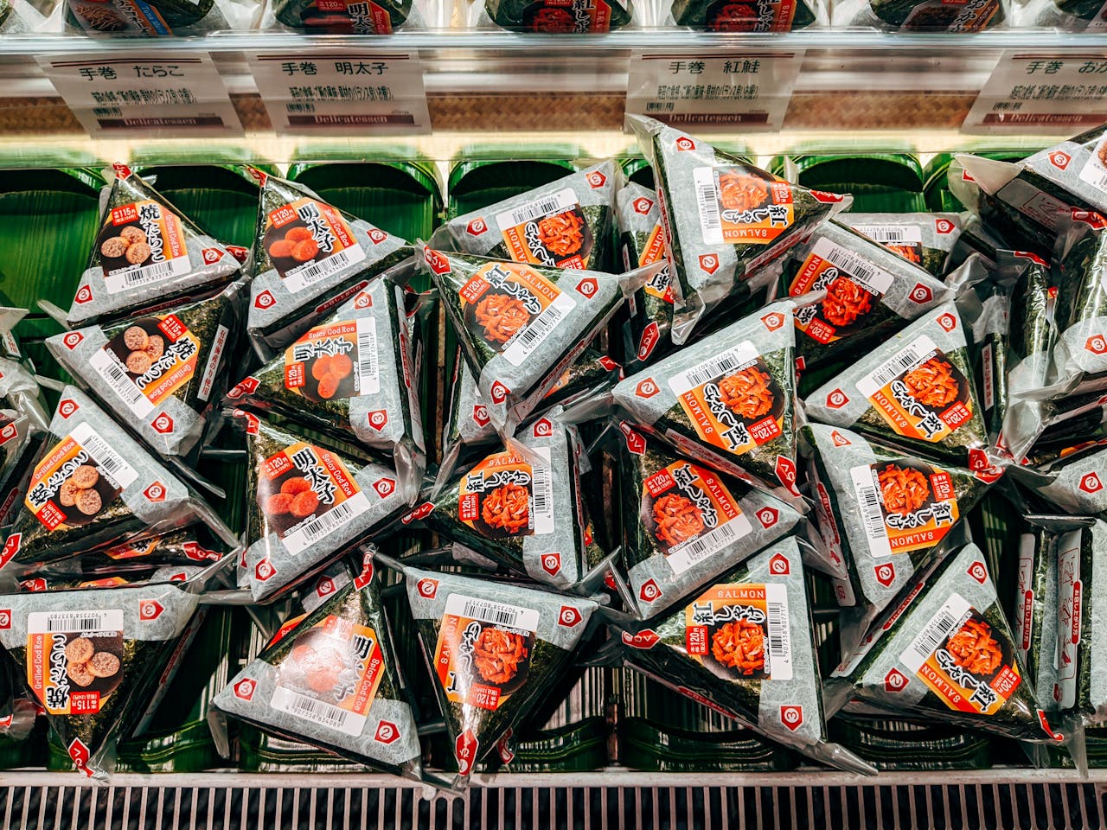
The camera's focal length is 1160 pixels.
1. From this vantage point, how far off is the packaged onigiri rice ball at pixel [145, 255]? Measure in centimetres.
62.0cm
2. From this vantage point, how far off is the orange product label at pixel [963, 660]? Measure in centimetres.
56.0cm
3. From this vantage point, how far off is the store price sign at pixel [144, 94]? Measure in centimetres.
60.2cm
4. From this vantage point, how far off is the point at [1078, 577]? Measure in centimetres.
57.5cm
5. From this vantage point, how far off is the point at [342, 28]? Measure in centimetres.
57.9cm
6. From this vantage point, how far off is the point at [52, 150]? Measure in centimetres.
66.0cm
